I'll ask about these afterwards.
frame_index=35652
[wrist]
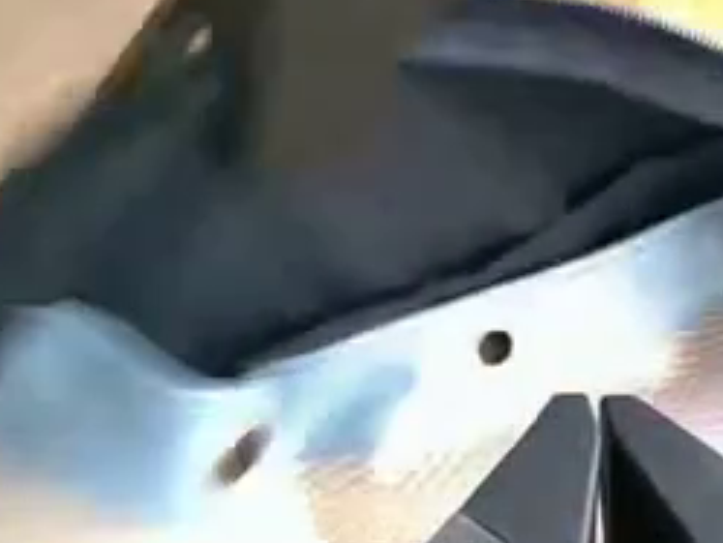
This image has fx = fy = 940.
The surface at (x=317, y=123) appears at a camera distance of 14.3 centimetres.
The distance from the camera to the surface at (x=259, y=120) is 13.8 centimetres.
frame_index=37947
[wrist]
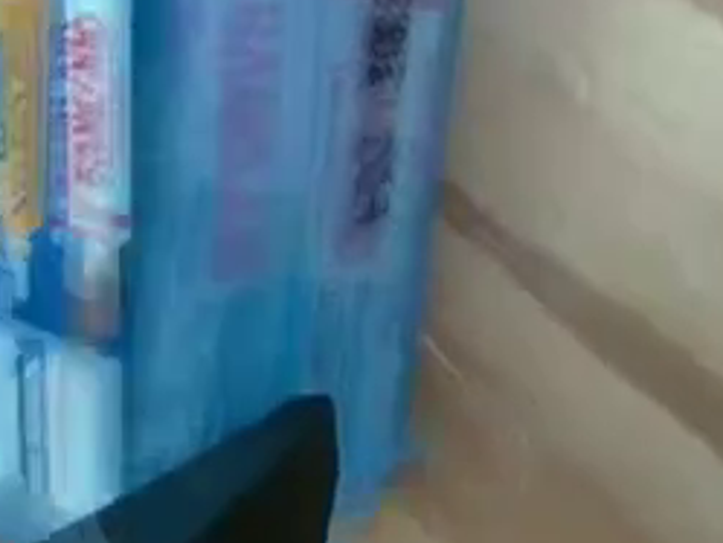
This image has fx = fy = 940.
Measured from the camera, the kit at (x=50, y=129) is 10.9 centimetres away.
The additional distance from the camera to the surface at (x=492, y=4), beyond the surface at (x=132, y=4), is 2.3 centimetres.
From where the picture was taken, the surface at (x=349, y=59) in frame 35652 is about 13.9 centimetres away.
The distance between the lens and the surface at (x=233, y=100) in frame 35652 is 13.9 centimetres.
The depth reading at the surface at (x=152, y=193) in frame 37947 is 10.6 centimetres.
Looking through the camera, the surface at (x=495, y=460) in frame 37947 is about 13.8 centimetres away.
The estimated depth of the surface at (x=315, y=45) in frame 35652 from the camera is 13.5 centimetres.
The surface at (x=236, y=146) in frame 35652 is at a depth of 14.2 centimetres.
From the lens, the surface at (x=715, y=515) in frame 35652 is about 7.0 centimetres away.
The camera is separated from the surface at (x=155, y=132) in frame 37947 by 10.4 centimetres.
